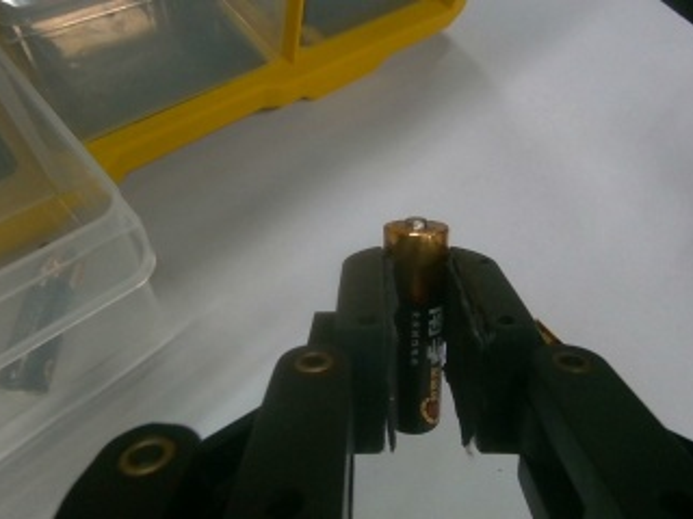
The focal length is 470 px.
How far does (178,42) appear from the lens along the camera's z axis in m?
0.205

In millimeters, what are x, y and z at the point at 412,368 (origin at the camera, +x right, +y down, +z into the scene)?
(13, 22, 93)

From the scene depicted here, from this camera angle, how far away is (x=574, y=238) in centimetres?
26.4

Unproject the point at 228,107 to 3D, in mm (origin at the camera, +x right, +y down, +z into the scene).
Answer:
(-56, -73, 228)

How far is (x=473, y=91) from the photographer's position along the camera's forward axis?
30.2 centimetres

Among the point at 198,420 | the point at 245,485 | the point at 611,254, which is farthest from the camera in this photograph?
the point at 611,254

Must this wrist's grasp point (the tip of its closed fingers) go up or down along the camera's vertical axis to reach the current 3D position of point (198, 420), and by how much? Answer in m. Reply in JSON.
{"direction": "down", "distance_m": 0.055}

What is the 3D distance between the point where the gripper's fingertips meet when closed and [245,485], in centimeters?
6.8

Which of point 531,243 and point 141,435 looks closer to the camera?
point 141,435

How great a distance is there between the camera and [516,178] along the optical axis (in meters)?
0.276

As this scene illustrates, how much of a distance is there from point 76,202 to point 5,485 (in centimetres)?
10.5

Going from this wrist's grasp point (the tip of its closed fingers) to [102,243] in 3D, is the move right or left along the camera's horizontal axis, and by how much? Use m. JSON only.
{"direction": "left", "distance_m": 0.067}

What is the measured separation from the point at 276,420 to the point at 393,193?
0.202m

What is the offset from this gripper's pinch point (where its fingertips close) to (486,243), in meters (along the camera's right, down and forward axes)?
(0.060, -0.016, 0.139)

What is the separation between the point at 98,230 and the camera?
10.1 cm

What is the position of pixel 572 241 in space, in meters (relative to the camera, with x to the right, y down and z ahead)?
(0.130, -0.011, 0.264)

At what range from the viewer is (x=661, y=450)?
4.8 cm

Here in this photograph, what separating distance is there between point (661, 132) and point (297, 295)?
290 millimetres

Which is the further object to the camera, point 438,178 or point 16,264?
point 438,178

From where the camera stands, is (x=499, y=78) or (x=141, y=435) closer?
(x=141, y=435)

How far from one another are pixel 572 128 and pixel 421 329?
0.904 feet

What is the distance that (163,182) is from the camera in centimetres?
22.7

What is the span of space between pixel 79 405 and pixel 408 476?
13.0cm

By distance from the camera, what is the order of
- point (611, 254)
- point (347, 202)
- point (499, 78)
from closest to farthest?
point (347, 202)
point (611, 254)
point (499, 78)

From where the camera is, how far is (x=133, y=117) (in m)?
0.206

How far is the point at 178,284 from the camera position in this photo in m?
0.207

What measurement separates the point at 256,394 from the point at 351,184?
11.7 cm
